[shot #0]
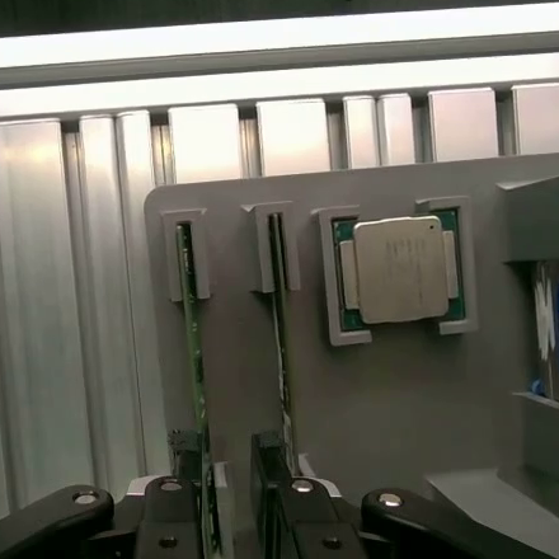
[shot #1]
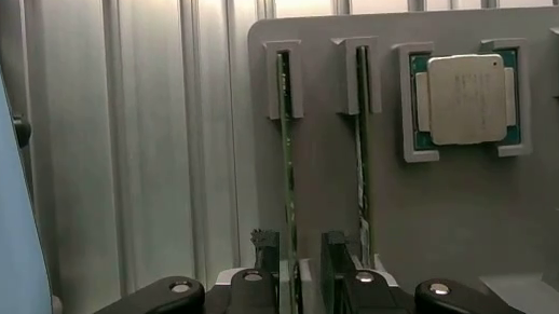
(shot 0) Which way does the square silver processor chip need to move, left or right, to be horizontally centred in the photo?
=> left
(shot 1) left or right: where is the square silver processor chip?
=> right
